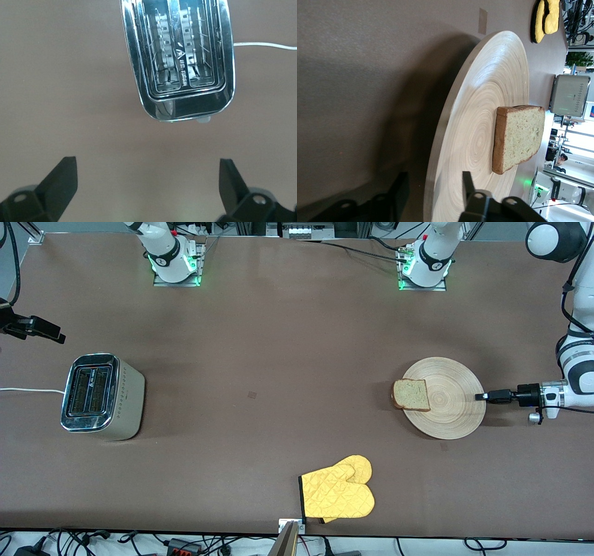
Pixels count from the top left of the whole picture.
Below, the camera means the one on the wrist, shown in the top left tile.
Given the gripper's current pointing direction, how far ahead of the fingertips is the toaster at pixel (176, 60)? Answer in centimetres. ~20.8 centimetres.
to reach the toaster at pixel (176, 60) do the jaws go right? Yes.
